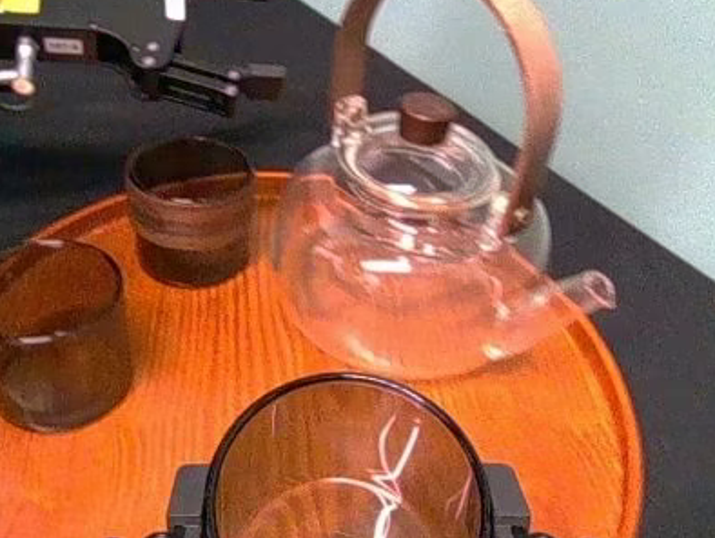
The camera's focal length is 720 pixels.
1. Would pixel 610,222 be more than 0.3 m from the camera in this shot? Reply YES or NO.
YES
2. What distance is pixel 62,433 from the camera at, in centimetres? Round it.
Somewhere near 31 cm.
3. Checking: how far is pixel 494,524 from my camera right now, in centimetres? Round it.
17 cm or so.
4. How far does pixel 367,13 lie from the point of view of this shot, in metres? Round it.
Estimated at 0.34 m.
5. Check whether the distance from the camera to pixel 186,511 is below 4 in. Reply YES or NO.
NO
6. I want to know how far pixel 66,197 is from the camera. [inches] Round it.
About 18 in from the camera.
